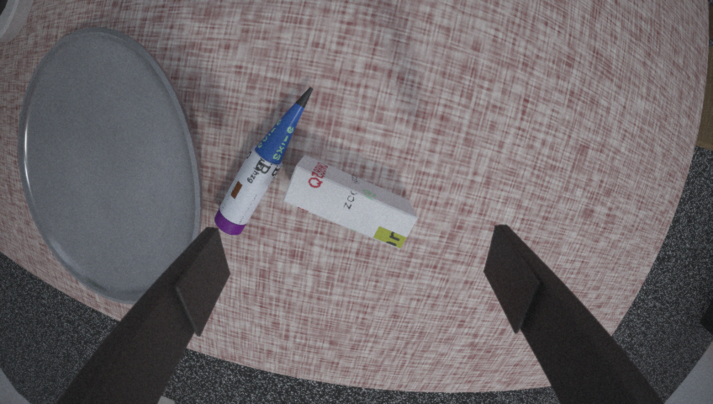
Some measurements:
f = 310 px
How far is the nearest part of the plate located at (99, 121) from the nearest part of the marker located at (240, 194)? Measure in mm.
8 mm.

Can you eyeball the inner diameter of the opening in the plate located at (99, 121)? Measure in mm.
195 mm.

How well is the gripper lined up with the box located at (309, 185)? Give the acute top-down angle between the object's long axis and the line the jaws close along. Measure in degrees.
25 degrees.

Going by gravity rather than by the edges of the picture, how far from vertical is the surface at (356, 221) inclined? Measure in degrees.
90 degrees.

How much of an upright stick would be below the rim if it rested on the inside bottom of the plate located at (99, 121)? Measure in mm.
16 mm.

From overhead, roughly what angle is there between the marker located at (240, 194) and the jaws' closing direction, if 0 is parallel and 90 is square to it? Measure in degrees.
54 degrees.

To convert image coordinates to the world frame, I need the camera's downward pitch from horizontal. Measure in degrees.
71 degrees.

